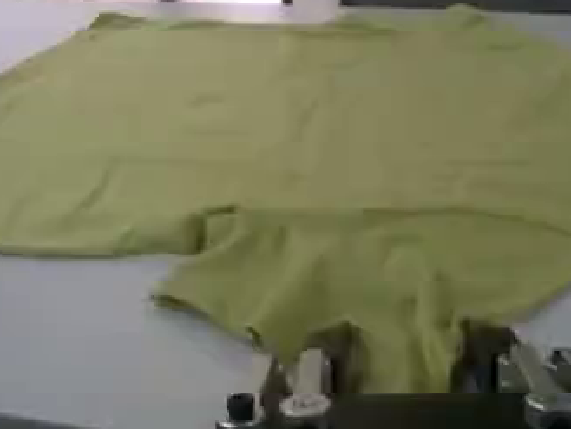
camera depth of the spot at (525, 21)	58.6 centimeters.
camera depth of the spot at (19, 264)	30.2 centimeters.
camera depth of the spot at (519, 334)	22.1 centimeters.
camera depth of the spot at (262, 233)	29.1 centimeters.
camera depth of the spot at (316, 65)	50.6 centimeters.
